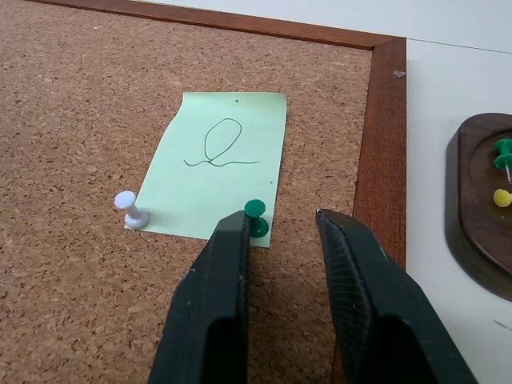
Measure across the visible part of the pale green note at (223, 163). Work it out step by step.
Physical span ≈ 5.0 cm
Edges: (154, 154), (278, 171)
Span in pixels = √((278 - 154)² + (171 - 154)²) = 125 px
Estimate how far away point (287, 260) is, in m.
0.10
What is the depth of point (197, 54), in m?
0.18
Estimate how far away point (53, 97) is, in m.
0.15
